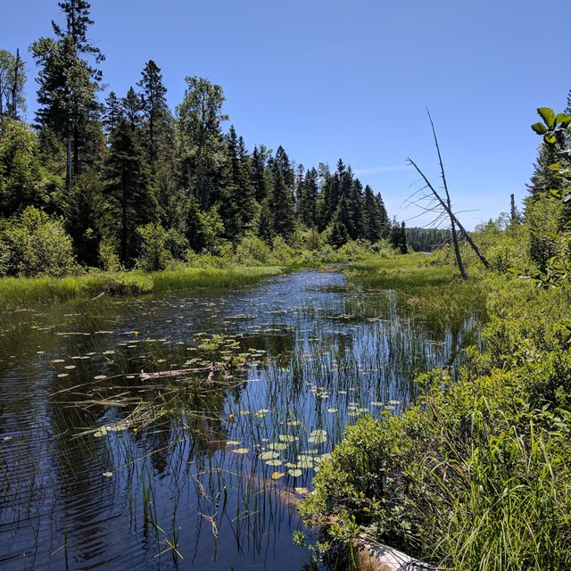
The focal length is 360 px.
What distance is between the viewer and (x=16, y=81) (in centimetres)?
5034

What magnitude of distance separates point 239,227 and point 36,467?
1822 inches

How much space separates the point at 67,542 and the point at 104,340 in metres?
7.73

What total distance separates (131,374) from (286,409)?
3652 mm

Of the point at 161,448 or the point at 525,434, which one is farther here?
the point at 161,448

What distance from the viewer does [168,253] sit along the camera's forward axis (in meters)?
28.2

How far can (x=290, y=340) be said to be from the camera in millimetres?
9969

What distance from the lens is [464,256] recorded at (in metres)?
22.5

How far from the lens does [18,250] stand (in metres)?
21.2

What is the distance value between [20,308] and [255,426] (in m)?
14.9

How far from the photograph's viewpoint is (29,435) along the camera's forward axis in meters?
4.98

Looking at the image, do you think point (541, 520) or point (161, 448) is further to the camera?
point (161, 448)

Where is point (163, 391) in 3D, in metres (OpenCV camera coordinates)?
(-2.14, 1.86, 6.40)

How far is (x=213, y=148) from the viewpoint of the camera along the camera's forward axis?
46.2 metres

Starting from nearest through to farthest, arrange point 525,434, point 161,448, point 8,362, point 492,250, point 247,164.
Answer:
1. point 525,434
2. point 161,448
3. point 8,362
4. point 492,250
5. point 247,164

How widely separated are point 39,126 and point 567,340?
60.8m

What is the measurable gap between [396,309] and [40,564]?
40.8 feet

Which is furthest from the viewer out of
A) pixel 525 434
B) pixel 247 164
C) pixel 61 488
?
pixel 247 164

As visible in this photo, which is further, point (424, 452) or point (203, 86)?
point (203, 86)

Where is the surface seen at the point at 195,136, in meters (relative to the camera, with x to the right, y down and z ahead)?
(-11.01, -18.24, 44.72)

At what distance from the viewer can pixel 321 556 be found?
2.92 metres

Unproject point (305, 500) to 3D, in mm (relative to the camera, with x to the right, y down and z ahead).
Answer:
(162, 1729, 2934)

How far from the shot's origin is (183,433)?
16.2ft
